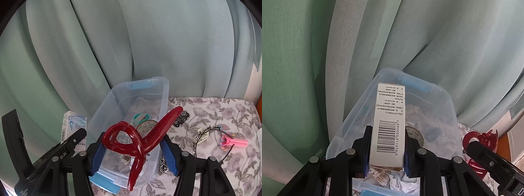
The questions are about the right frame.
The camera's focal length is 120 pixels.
The breadth of the barcode near (387, 137) is about 0.5 inches.
The range from the camera to the barcode near (387, 137) is 3.2 inches.
